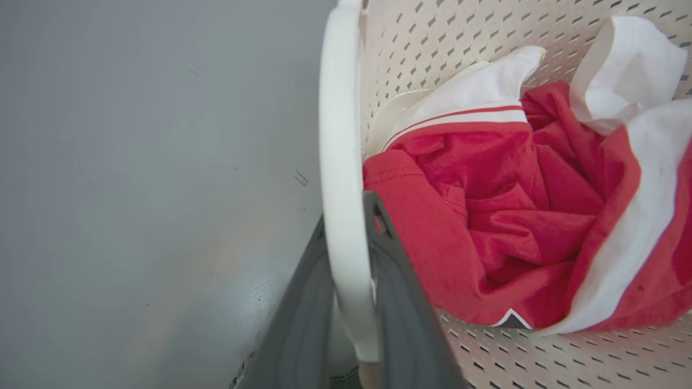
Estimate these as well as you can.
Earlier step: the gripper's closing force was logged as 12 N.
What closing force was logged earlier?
The logged closing force was 12 N.

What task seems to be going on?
Handling a laundry basket

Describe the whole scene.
A pale perforated basket on the right holds crumpled red and white clothing. Its white rim runs down the middle of the view, with dark gripper fingers around it near the bottom. A plain grey surface fills the left side.

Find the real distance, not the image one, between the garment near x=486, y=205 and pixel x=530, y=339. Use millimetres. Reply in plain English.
approx 88 millimeters

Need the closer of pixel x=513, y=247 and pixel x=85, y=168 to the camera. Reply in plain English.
Pixel x=513, y=247 is nearer.

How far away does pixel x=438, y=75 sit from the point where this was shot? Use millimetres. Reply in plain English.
It's 203 millimeters away.

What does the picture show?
A dark gripper is at the rim of a pale perforated basket holding crumpled red and white fabric.

